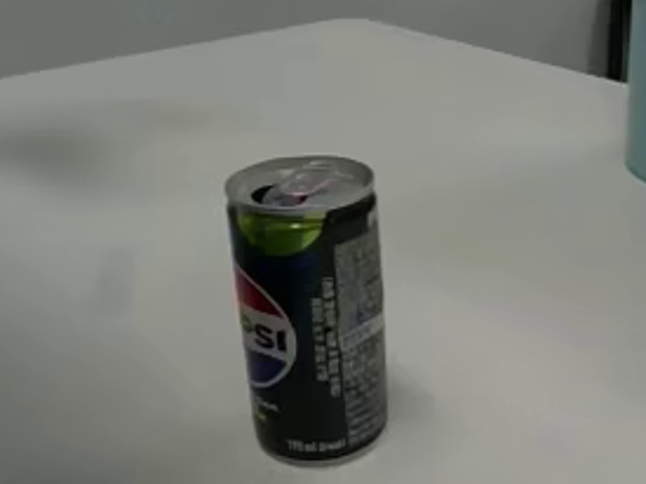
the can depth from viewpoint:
12 inches
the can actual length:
4 inches
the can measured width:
2 inches
